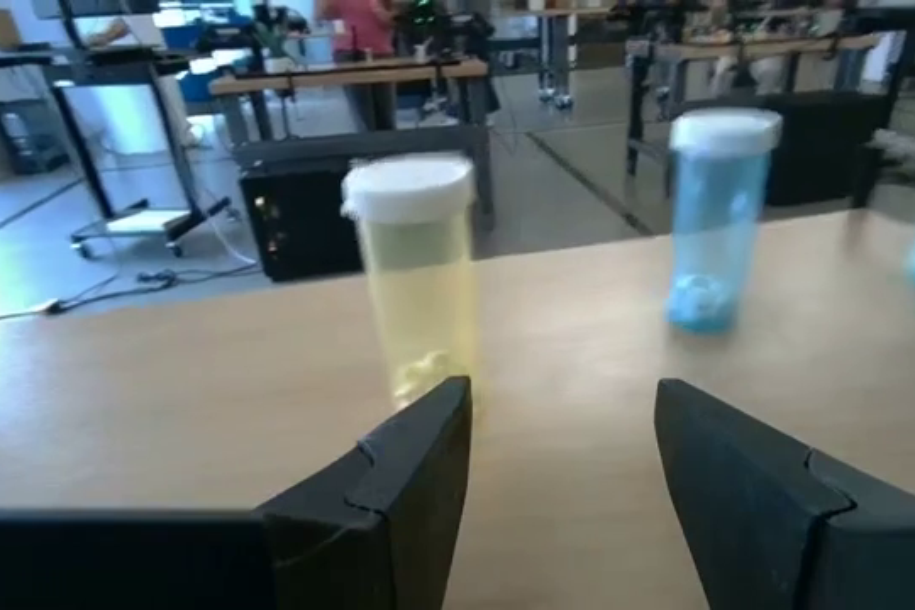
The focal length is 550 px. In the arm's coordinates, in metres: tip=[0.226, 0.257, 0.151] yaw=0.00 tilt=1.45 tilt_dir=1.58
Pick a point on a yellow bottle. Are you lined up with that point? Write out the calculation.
Yellow bottle: at (409, 194)
Going straight down, the gripper lands at: (573, 507)
Error right in the picture ≈ -0.032 m
Error up in the picture ≈ 0.021 m
Picture right, in the arm's axes = (cos(yaw), sin(yaw)) = (cos(0.00), sin(0.00)) = (1.000, 0.000)
Picture up, in the arm's axes = (-sin(yaw), cos(yaw)) = (0.000, 1.000)
Move = error right × picture right + error up × picture up = -0.032 × (1.000, 0.000) + 0.021 × (0.000, 1.000) = (-0.032, 0.021) m
New position = tip + move = (0.226, 0.257) + (-0.032, 0.021) = (0.194, 0.278) m
Length of the move = √((-0.032)² + 0.021²) = 0.038 m
Lined up (within 0.02 m)? 0.038 ≥ 0.02, so no
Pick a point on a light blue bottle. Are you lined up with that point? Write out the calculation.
Light blue bottle: at (726, 138)
Going straight down, the gripper lands at: (573, 507)
Error right in the picture ≈ 0.045 m
Error up in the picture ≈ 0.061 m
Picture right, in the arm's axes = (cos(yaw), sin(yaw)) = (cos(0.00), sin(0.00)) = (1.000, 0.000)
Picture up, in the arm's axes = (-sin(yaw), cos(yaw)) = (0.000, 1.000)
Move = error right × picture right + error up × picture up = 0.045 × (1.000, 0.000) + 0.061 × (0.000, 1.000) = (0.045, 0.061) m
New position = tip + move = (0.226, 0.257) + (0.045, 0.061) = (0.271, 0.318) m
Length of the move = √(0.045² + 0.061²) = 0.076 m
Lined up (within 0.02 m)? 0.076 ≥ 0.02, so no
